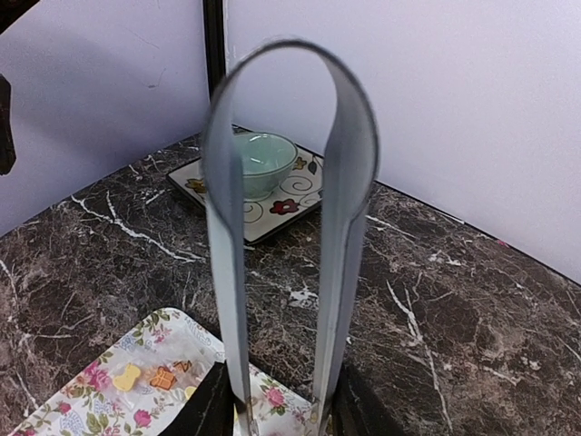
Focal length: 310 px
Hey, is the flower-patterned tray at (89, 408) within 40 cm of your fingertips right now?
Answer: Yes
